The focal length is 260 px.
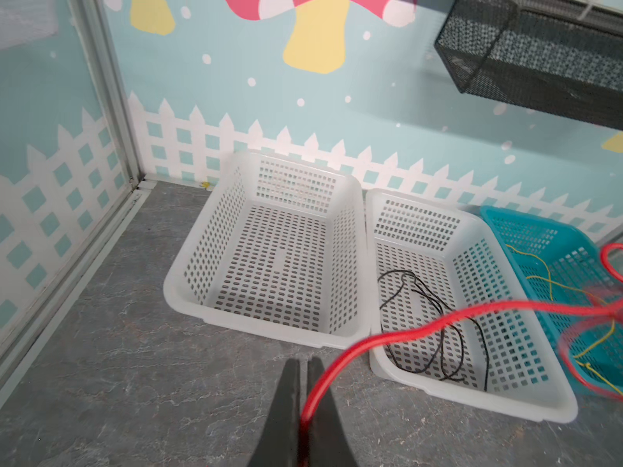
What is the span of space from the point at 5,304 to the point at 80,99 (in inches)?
12.24

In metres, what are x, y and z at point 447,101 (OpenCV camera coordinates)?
(0.255, -0.234, 0.499)

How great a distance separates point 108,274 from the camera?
39.9 cm

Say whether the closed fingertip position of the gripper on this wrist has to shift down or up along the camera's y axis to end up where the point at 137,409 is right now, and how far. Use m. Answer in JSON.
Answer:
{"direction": "down", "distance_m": 0.150}

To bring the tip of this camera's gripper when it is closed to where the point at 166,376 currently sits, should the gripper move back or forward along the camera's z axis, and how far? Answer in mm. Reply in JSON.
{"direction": "forward", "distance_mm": 240}

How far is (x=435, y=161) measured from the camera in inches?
22.90

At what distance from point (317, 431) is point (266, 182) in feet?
1.720

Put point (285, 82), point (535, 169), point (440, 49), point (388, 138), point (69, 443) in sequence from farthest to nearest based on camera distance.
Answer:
1. point (535, 169)
2. point (388, 138)
3. point (285, 82)
4. point (440, 49)
5. point (69, 443)

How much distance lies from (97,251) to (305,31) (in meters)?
0.495

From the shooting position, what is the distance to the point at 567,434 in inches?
16.76

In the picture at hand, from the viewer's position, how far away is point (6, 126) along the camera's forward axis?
30.4 centimetres

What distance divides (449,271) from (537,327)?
0.621 feet

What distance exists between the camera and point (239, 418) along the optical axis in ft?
1.080

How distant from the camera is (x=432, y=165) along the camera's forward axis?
58.9cm

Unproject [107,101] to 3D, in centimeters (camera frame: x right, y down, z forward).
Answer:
(-37.6, -22.7, 45.6)

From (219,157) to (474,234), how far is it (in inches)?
22.34

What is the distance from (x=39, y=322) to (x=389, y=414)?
0.514 m

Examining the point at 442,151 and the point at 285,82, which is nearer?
the point at 285,82

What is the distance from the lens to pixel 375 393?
39.1cm

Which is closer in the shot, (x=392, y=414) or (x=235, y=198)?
(x=392, y=414)

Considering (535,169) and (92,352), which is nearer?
(92,352)

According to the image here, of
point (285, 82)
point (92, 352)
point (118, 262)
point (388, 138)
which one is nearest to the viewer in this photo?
point (92, 352)

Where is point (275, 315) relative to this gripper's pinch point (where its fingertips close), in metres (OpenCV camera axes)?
(-0.054, 0.075, 0.328)

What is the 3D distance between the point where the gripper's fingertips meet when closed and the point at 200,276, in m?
0.323

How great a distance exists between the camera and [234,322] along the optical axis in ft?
0.968

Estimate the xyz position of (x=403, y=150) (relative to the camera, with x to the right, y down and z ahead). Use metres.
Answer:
(0.195, -0.167, 0.564)

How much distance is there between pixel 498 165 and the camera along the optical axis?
59.1 centimetres
